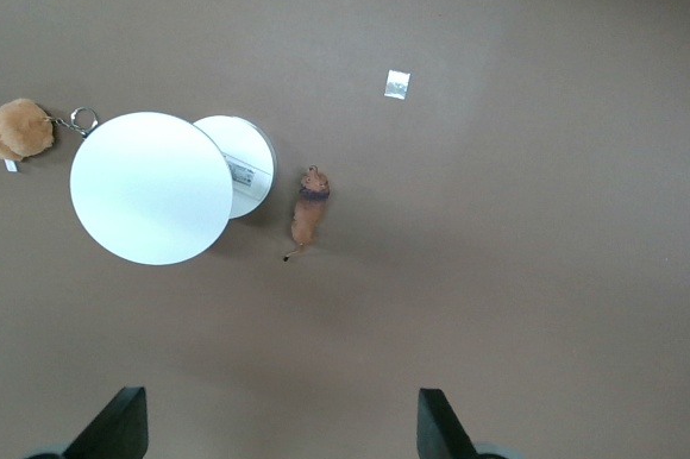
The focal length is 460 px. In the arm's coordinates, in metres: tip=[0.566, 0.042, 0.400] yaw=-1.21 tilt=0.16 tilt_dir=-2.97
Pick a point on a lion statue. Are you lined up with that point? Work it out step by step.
Lion statue: pixel (309, 206)
Spot straight below the gripper: (312, 203)
Offset right in the picture ≈ -0.004 m
Offset up in the picture ≈ -0.004 m
Picture right, in the arm's axes = (cos(yaw), sin(yaw)) = (cos(-1.21), sin(-1.21)) = (0.353, -0.936)
Picture up, in the arm's axes = (-sin(yaw), cos(yaw)) = (0.936, 0.353)
Move = offset right * picture right + offset up * picture up = -0.004 * (0.353, -0.936) + (-0.004) * (0.936, 0.353) = (-0.005, 0.002) m
New position = tip + move = (0.566, 0.042) + (-0.005, 0.002) = (0.561, 0.044) m
Distance to move = sqrt((-0.005)^2 + 0.002^2) = 0.005 m
Lined up (within 0.02 m)? 0.005 < 0.02, so yes
